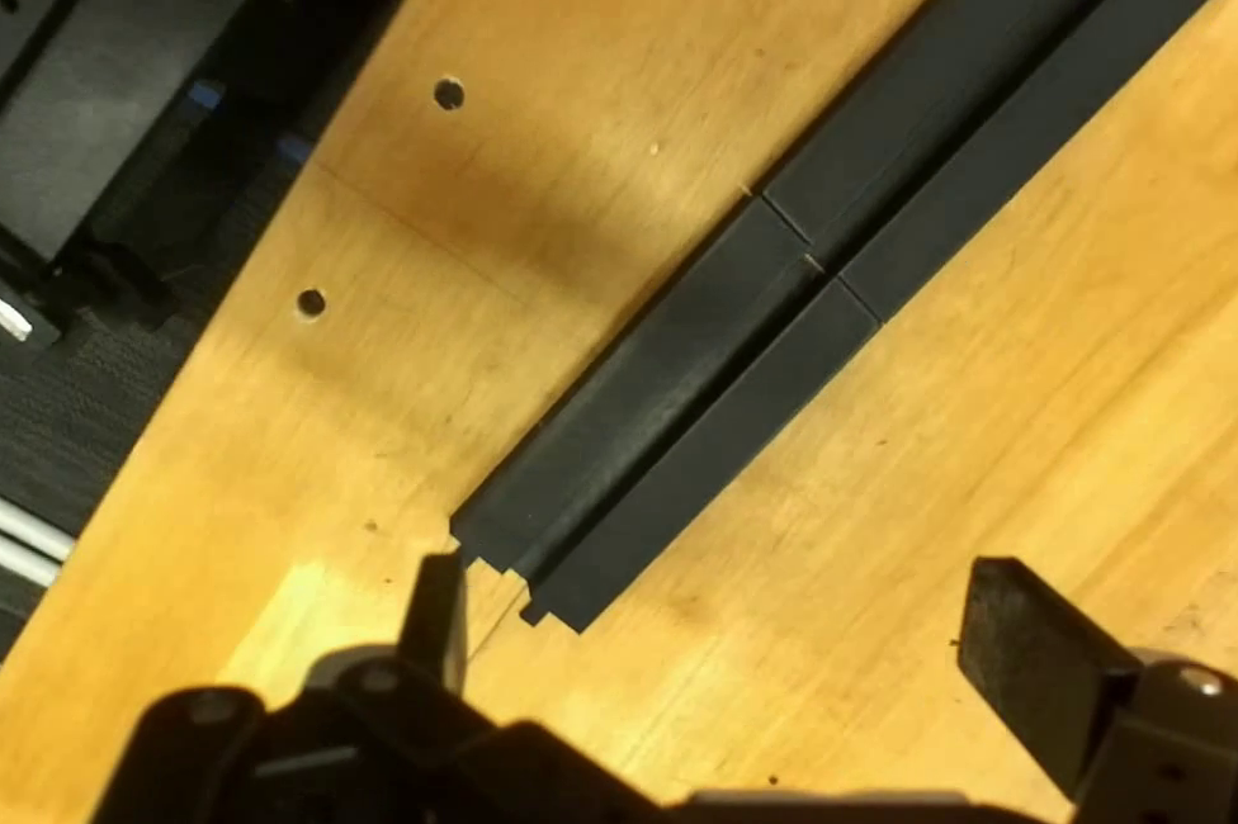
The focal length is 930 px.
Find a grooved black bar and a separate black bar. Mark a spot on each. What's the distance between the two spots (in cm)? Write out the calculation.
Grooved black bar: pixel (655, 373), depth ≈ 31.7 cm
Separate black bar: pixel (828, 331), depth ≈ 31.6 cm
Offset across the image ≈ 6.0 cm
Depth offset = 31.7 − 31.6 = 0.1 cm
Straight-line distance = √(offset across the image² + depth offset²) = √(6.0² + 0.1²) = 6.0 cm
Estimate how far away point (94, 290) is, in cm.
39.6
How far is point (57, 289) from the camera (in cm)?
37.2
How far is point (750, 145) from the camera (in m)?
0.303
